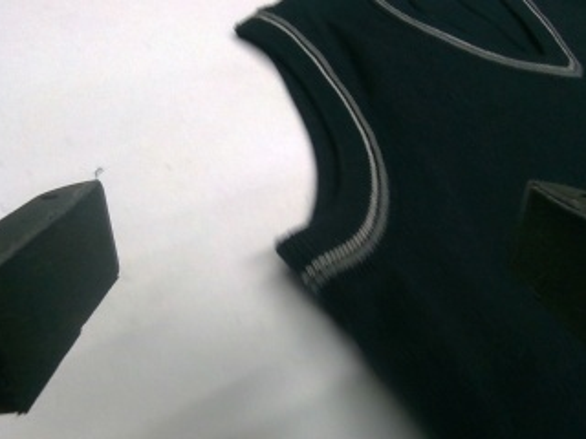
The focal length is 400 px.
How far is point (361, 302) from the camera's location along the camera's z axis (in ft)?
0.493

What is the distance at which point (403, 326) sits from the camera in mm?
145

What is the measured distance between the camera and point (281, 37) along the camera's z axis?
0.246 meters

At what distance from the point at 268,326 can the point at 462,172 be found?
12.3 cm

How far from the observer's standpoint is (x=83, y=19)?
24.3cm

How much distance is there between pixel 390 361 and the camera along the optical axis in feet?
0.454

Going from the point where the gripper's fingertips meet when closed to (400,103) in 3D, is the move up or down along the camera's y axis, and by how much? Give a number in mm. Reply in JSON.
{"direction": "up", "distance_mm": 61}

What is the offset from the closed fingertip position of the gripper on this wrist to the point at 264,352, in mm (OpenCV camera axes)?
(-15, 51, 31)

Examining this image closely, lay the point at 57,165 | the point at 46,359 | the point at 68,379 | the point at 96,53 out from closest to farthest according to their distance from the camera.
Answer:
the point at 46,359, the point at 68,379, the point at 57,165, the point at 96,53

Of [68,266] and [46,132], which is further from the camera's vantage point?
[46,132]

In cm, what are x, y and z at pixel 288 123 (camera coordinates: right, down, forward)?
(-0.2, -5.1, 21.0)

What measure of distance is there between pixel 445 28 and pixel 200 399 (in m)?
0.290

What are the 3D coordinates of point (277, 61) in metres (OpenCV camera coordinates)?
(-0.009, -0.096, 0.240)

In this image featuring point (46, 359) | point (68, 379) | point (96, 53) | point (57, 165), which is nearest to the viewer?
point (46, 359)

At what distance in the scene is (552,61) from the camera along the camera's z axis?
0.283 meters

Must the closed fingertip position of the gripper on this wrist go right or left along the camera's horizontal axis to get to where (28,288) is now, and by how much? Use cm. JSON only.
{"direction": "left", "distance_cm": 4.7}

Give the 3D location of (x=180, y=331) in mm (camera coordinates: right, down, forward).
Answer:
(-39, 39, 139)

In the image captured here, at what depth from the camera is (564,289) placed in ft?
0.241

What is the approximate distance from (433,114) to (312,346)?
0.151 m

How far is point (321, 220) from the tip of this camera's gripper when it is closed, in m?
0.062

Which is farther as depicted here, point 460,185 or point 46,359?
point 460,185

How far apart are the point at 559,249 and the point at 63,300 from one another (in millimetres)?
92

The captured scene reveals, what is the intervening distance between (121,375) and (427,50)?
25.9 centimetres

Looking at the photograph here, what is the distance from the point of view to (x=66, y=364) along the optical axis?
0.417 ft

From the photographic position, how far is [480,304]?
0.151 metres

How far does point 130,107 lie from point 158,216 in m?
0.072

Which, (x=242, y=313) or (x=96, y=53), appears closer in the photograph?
(x=242, y=313)
